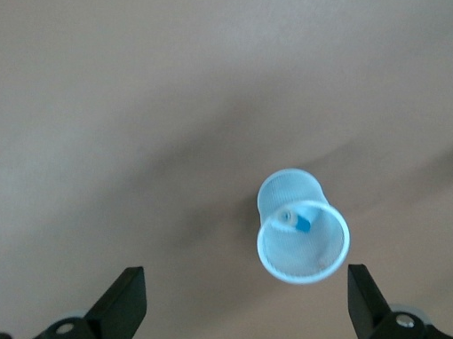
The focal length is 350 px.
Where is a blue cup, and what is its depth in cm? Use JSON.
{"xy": [304, 238], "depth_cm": 41.7}
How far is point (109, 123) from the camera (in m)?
0.388
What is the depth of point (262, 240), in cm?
35.1
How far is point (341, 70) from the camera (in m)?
0.384
